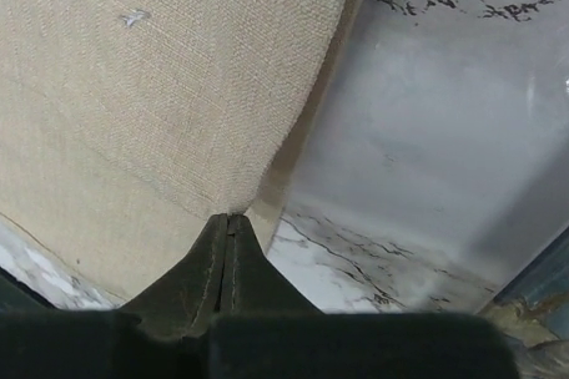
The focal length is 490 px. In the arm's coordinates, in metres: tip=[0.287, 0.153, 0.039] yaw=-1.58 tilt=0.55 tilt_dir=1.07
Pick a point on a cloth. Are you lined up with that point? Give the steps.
Cloth: at (95, 41)
Spot straight below the gripper: (263, 186)
Gap right in the image ≈ -0.064 m
Gap up in the image ≈ 0.038 m
Image right, in the arm's axes = (cos(yaw), sin(yaw)) = (cos(-1.58), sin(-1.58)) = (-0.009, -1.000)
Image up, in the arm's axes = (-sin(yaw), cos(yaw)) = (1.000, -0.009)
Move = gap right × image right + gap up × image up = -0.064 × (-0.009, -1.000) + 0.038 × (1.000, -0.009) = (0.039, 0.064) m
New position = tip + move = (0.287, 0.153) + (0.039, 0.064) = (0.326, 0.217) m
Length of the move = √(0.039² + 0.064²) = 0.075 m
Lined up (within 0.02 m)? 0.075 ≥ 0.02, so no
